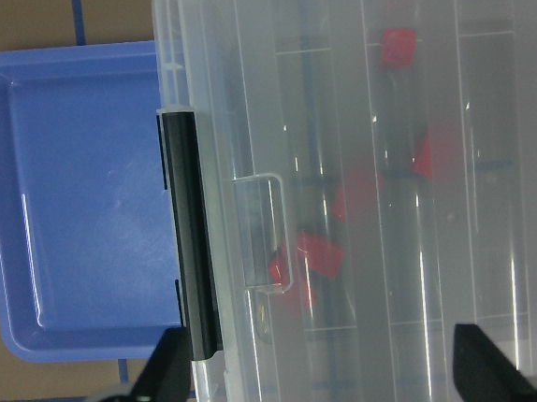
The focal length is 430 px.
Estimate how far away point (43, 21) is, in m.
0.460
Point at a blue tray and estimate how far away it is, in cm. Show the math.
Location: (78, 206)
Endpoints: (60, 48), (93, 359)
Span in the image = √((93 - 60)² + (359 - 48)²) = 313 px
Physical span ≈ 33.6 cm
Distance = focal length · physical span / span in the image = 430 · 33.6 / 313 = 46.2 cm
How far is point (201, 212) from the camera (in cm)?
27.6
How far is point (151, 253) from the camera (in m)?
0.480
